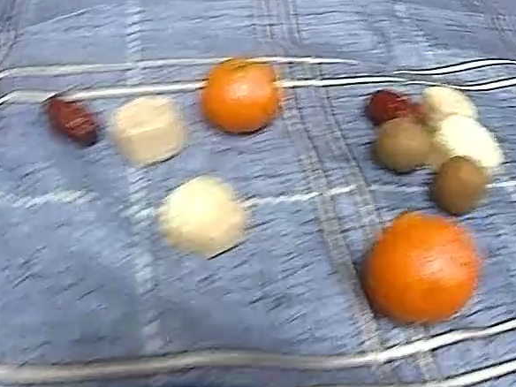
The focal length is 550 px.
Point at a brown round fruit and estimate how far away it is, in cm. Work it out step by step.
Location: (405, 145)
Opposite edges: (376, 135), (429, 155)
Size in the image = sqrt((429 - 376)^2 + (155 - 135)^2) = 57 px
True size ≈ 2.3 cm
Distance from the camera = focal length * true size / size in the image = 550 * 2.3 / 57 = 22.2 cm
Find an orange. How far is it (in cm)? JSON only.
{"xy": [424, 264], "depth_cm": 15.6}
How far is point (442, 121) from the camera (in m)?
0.220
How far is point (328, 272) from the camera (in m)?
0.186
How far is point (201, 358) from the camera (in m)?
0.161
